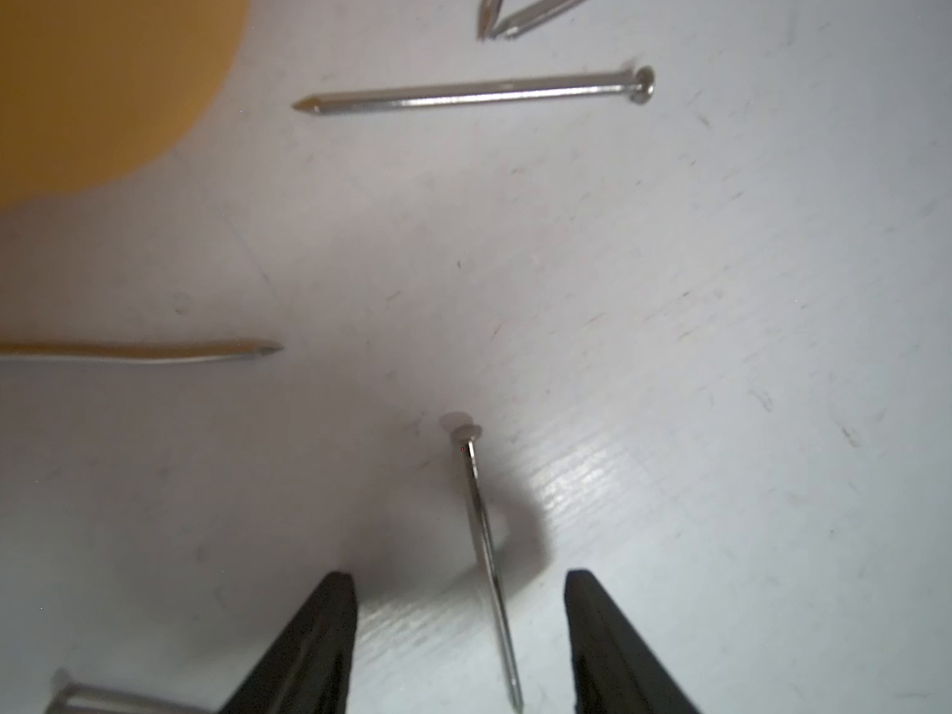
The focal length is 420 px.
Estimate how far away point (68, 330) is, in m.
0.079
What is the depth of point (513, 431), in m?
0.097
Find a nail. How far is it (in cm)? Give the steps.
Location: (628, 83)
Edges: (312, 113), (653, 84)
Span in the image = sqrt((653 - 312)**2 + (113 - 84)**2) = 342 px
Actual span ~ 7.3 cm
Distance from the camera = focal length * actual span / span in the image = 420 * 7.3 / 342 = 9.0 cm
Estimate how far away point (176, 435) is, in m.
0.085
